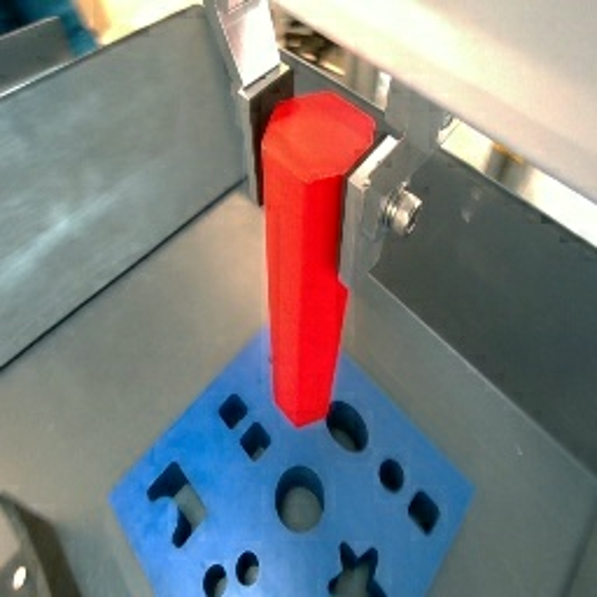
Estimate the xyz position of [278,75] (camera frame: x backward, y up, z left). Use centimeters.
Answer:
(-12.3, 5.7, 0.4)

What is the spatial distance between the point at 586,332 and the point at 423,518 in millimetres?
195

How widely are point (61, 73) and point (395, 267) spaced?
0.428 m

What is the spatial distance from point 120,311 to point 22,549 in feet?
0.749

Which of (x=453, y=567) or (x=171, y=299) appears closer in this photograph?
(x=453, y=567)

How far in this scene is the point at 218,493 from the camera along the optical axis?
12.35 inches

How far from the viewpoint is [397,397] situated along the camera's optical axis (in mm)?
408

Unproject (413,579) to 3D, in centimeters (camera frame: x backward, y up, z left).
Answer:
(-28.3, -16.6, -9.6)

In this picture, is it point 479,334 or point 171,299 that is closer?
point 479,334

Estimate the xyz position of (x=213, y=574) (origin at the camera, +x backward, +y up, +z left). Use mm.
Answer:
(-295, -170, 64)

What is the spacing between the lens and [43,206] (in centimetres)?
42.8

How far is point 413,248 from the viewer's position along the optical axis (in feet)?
1.417

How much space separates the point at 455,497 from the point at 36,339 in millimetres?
488

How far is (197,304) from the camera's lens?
47.2 cm

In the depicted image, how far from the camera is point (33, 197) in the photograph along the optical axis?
1.381ft

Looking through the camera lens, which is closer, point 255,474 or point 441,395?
point 255,474

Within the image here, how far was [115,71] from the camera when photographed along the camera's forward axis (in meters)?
0.445

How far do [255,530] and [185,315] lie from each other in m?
0.233

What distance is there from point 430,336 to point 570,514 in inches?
7.24

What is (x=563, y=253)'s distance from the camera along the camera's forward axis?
320 mm

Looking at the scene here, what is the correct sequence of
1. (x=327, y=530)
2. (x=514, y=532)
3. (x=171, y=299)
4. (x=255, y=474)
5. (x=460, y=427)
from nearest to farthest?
1. (x=327, y=530)
2. (x=255, y=474)
3. (x=514, y=532)
4. (x=460, y=427)
5. (x=171, y=299)

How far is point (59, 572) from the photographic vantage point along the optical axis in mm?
308

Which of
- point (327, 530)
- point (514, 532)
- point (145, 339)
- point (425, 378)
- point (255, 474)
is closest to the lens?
point (327, 530)
